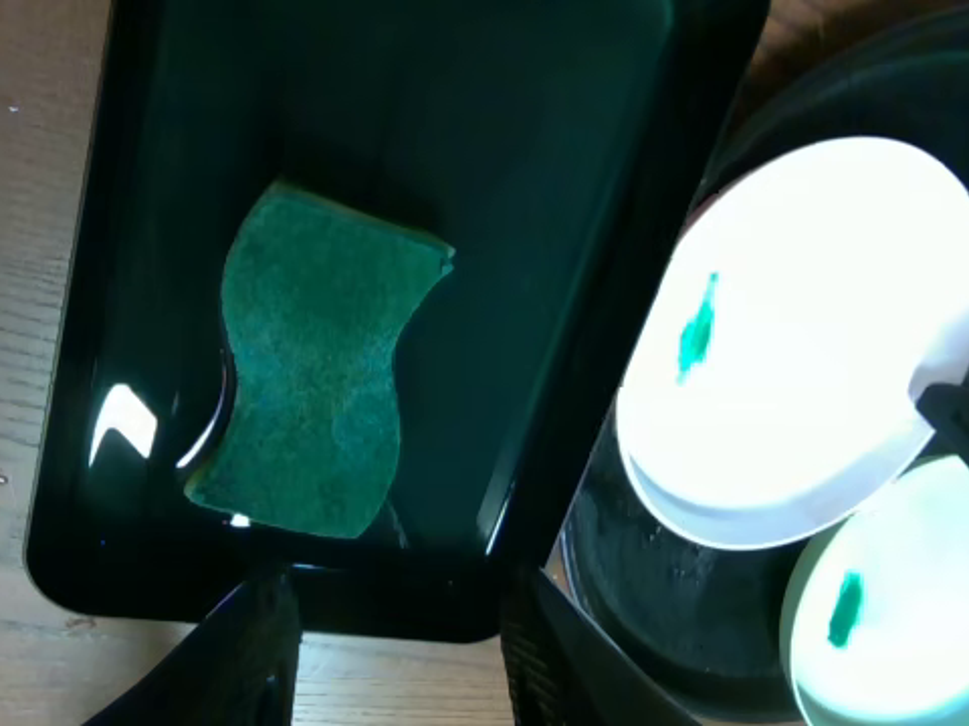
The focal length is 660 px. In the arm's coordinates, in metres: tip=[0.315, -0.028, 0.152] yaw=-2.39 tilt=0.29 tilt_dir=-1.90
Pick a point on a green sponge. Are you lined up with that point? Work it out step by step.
Green sponge: pixel (317, 364)
Going straight down, the gripper lands at: (294, 342)
Error right in the picture ≈ 0.008 m
Error up in the picture ≈ -0.008 m
Picture right, in the arm's axes = (cos(yaw), sin(yaw)) = (cos(-2.39), sin(-2.39)) = (-0.731, -0.683)
Picture up, in the arm's axes = (-sin(yaw), cos(yaw)) = (0.683, -0.731)
Move = error right * picture right + error up * picture up = 0.008 * (-0.731, -0.683) + (-0.008) * (0.683, -0.731) = (-0.011, 0.000) m
New position = tip + move = (0.315, -0.028) + (-0.011, 0.000) = (0.304, -0.028) m
Distance to move = sqrt((-0.011)^2 + 0.000^2) = 0.011 m
Lined up (within 0.02 m)? 0.011 < 0.02, so yes
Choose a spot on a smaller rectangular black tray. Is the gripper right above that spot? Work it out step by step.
Smaller rectangular black tray: pixel (154, 245)
Going straight down, the gripper lands at: (294, 342)
Error right in the picture ≈ -0.043 m
Error up in the picture ≈ 0.030 m
Picture right, in the arm's axes = (cos(yaw), sin(yaw)) = (cos(-2.39), sin(-2.39)) = (-0.731, -0.683)
Picture up, in the arm's axes = (-sin(yaw), cos(yaw)) = (0.683, -0.731)
Move = error right * picture right + error up * picture up = -0.043 * (-0.731, -0.683) + 0.030 * (0.683, -0.731) = (0.052, 0.007) m
New position = tip + move = (0.315, -0.028) + (0.052, 0.007) = (0.367, -0.021) m
Distance to move = sqrt(0.052^2 + 0.007^2) = 0.052 m
Lined up (within 0.02 m)? 0.052 >= 0.02, so no
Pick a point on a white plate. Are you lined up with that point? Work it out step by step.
White plate: pixel (820, 341)
Going straight down, the gripper lands at: (294, 342)
Error right in the picture ≈ 0.240 m
Error up in the picture ≈ -0.020 m
Picture right, in the arm's axes = (cos(yaw), sin(yaw)) = (cos(-2.39), sin(-2.39)) = (-0.731, -0.683)
Picture up, in the arm's axes = (-sin(yaw), cos(yaw)) = (0.683, -0.731)
Move = error right * picture right + error up * picture up = 0.240 * (-0.731, -0.683) + (-0.020) * (0.683, -0.731) = (-0.189, -0.149) m
New position = tip + move = (0.315, -0.028) + (-0.189, -0.149) = (0.126, -0.177) m
Distance to move = sqrt((-0.189)^2 + (-0.149)^2) = 0.241 m
Lined up (within 0.02 m)? 0.241 >= 0.02, so no
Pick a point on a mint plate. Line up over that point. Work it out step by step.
Mint plate: pixel (879, 608)
Going straight down, the gripper lands at: (294, 342)
Error right in the picture ≈ 0.315 m
Error up in the picture ≈ -0.177 m
Picture right, in the arm's axes = (cos(yaw), sin(yaw)) = (cos(-2.39), sin(-2.39)) = (-0.731, -0.683)
Picture up, in the arm's axes = (-sin(yaw), cos(yaw)) = (0.683, -0.731)
Move = error right * picture right + error up * picture up = 0.315 * (-0.731, -0.683) + (-0.177) * (0.683, -0.731) = (-0.351, -0.086) m
New position = tip + move = (0.315, -0.028) + (-0.351, -0.086) = (-0.036, -0.114) m
Distance to move = sqrt((-0.351)^2 + (-0.086)^2) = 0.361 m
Already lined up (within 0.02 m)? 0.361 >= 0.02, so no
